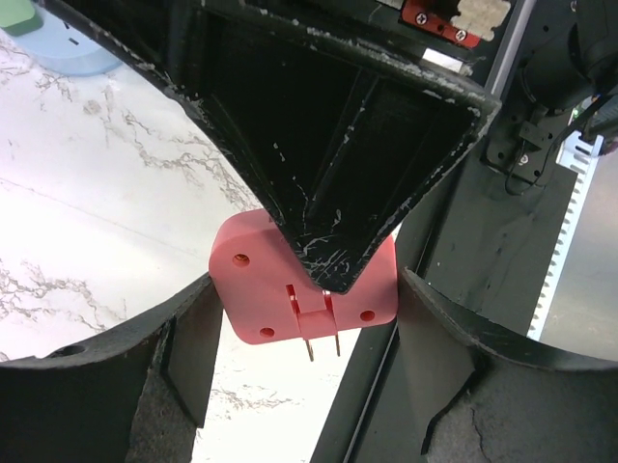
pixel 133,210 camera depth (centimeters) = 31
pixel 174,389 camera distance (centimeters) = 9
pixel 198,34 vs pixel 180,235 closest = pixel 198,34
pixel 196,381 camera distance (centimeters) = 11
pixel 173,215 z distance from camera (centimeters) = 31
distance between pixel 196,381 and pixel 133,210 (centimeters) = 24
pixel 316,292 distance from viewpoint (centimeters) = 13
